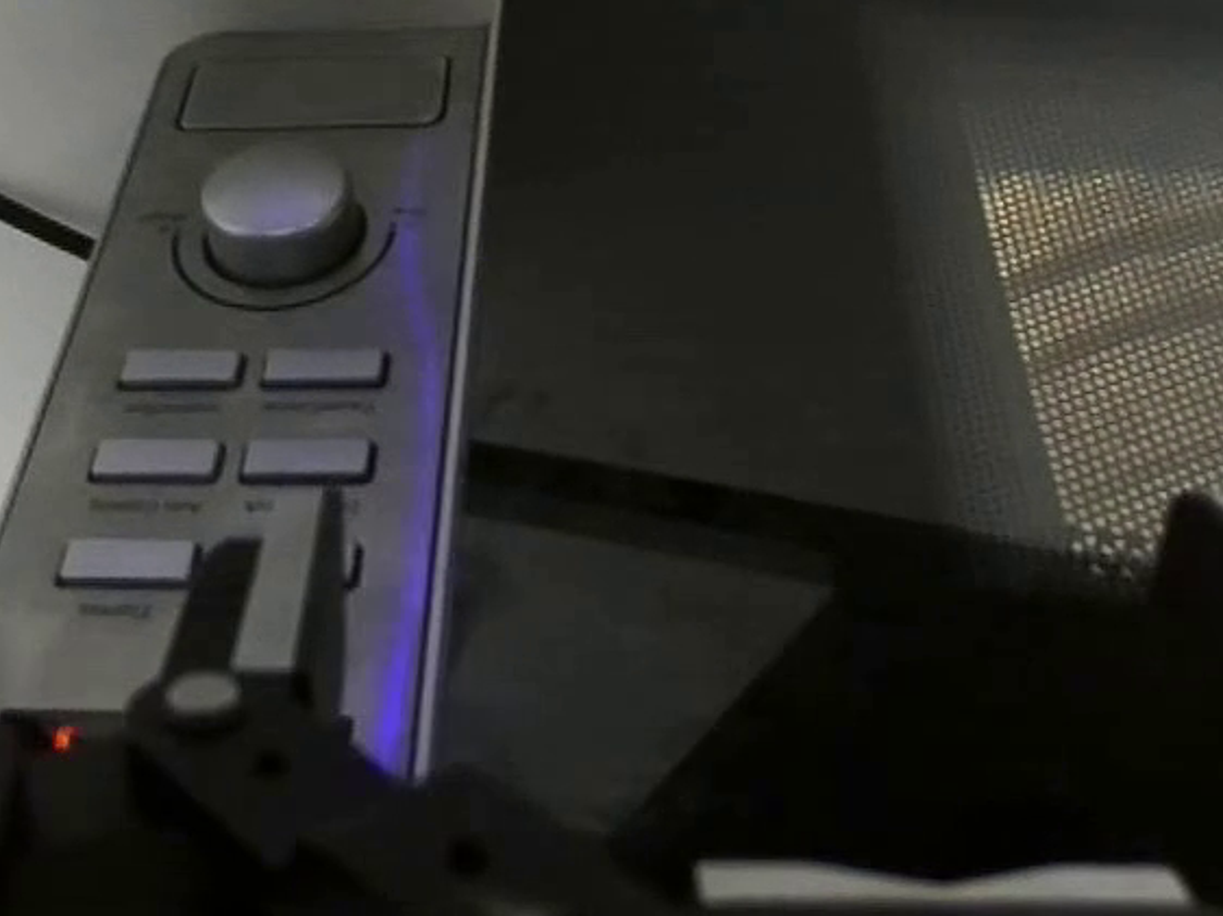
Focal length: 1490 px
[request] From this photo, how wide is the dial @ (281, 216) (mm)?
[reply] about 32mm
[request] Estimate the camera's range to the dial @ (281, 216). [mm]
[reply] about 291mm
